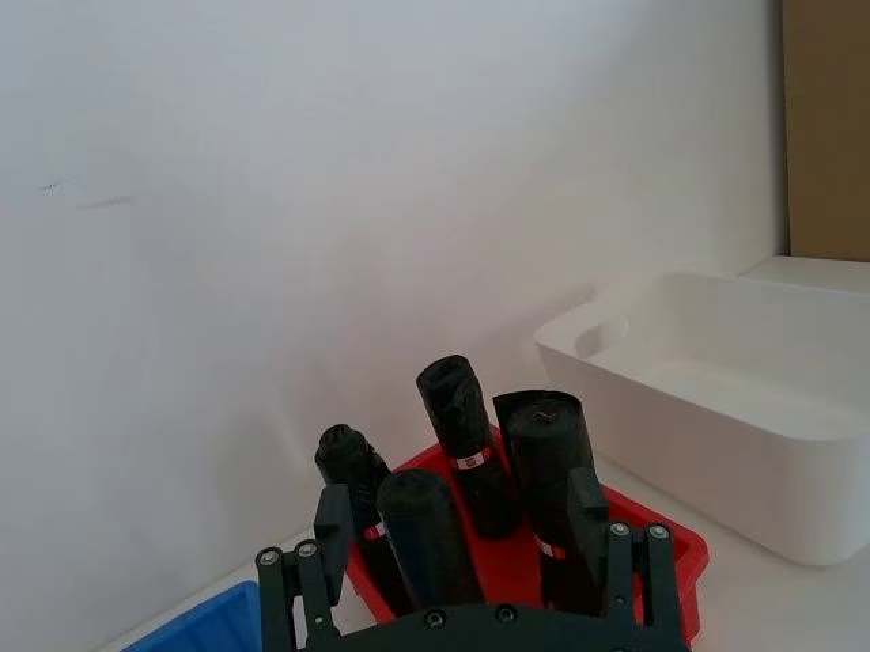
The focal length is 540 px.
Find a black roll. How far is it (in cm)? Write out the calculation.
Location: (418, 508)
Edges: (395, 553), (463, 528)
Apparent size = √((463 - 395)² + (553 - 528)²) = 72 px
Actual size ≈ 3.9 cm
Distance from the camera = focal length × actual size / apparent size = 540 × 3.9 / 72 = 29.2 cm
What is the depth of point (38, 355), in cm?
40.9
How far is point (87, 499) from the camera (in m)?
0.444
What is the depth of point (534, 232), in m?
0.620
